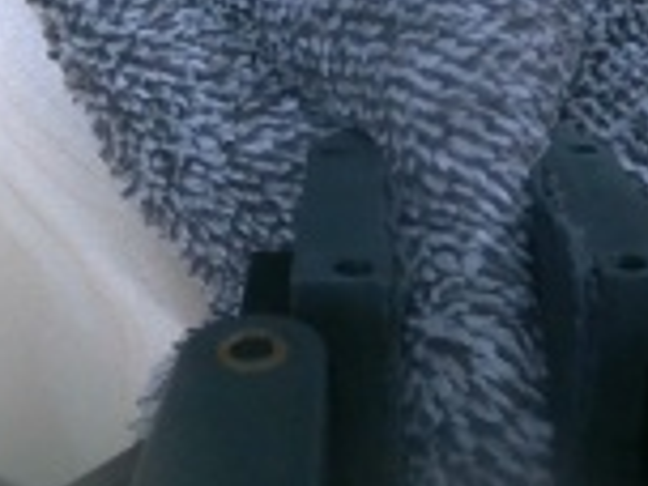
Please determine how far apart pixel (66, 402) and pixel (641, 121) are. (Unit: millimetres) Best guess: 90 millimetres.
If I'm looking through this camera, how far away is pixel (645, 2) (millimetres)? I'd estimate 97 millimetres.
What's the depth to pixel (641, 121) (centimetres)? Estimated at 9.6 centimetres.
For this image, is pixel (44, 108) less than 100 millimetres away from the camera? no
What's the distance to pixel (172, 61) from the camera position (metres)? 0.088 metres, roughly.
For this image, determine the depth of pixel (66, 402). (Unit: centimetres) That's 13.9 centimetres.
